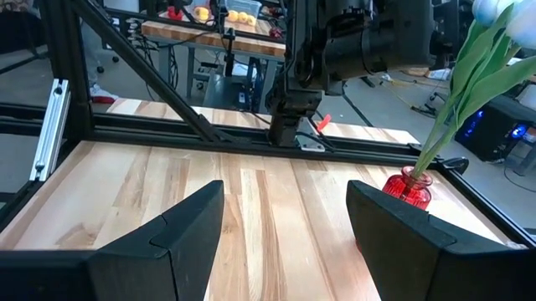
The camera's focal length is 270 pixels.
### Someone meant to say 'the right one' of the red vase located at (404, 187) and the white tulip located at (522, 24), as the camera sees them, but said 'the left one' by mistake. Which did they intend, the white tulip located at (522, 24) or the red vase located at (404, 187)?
the white tulip

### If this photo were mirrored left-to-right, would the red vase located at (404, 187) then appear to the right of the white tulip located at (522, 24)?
yes

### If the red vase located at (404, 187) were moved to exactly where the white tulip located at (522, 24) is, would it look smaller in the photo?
no

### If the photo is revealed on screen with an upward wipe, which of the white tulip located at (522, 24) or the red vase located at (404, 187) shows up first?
the red vase

